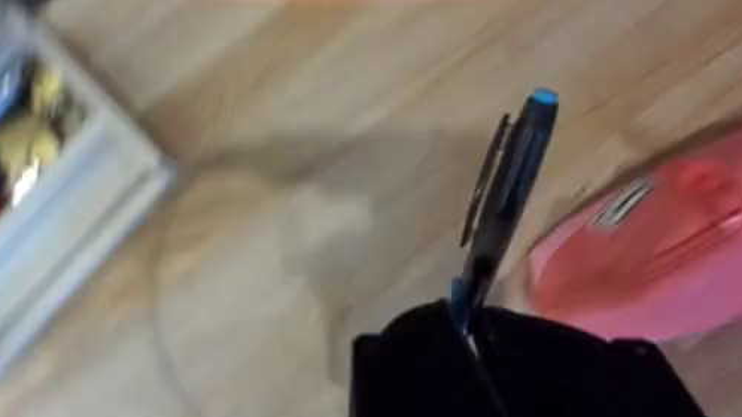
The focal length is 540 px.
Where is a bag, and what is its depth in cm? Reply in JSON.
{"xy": [672, 252], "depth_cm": 25.7}
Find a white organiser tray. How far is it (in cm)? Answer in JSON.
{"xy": [11, 222], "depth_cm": 30.6}
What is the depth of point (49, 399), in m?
0.351
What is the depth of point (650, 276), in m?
0.260
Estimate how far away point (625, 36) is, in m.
0.331
